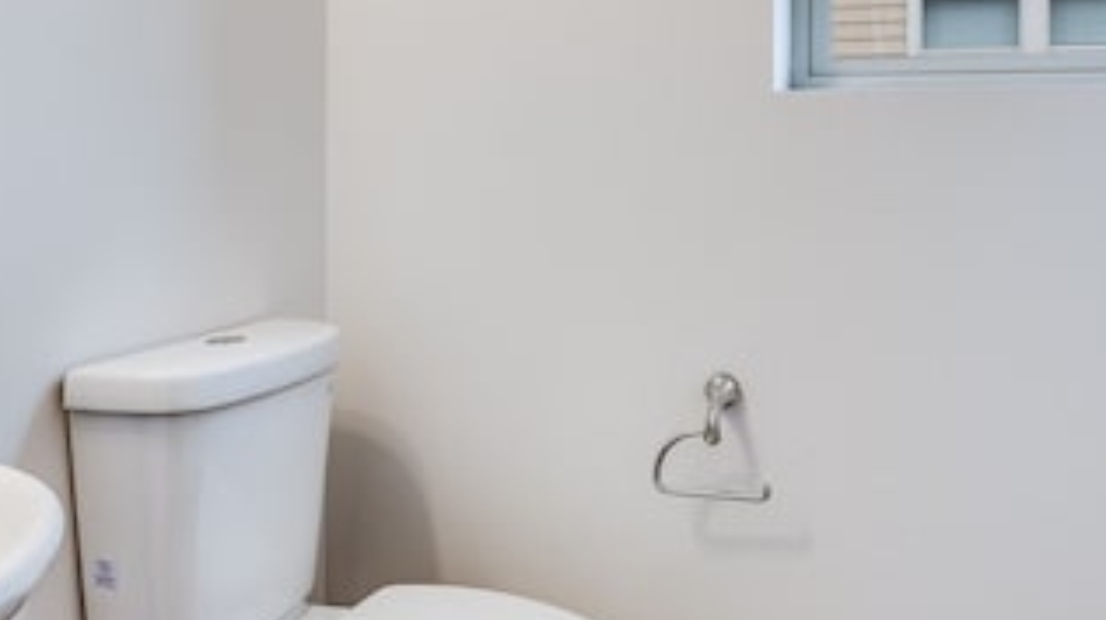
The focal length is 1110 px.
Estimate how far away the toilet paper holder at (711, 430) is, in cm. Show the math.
Edges: (715, 372), (715, 504)
Physical span ~ 20.3 cm
Span in pixels = 504 - 372 = 132 px
Distance from the camera = focal length * physical span / span in pixels = 1110 * 20.3 / 132 = 170.7 cm
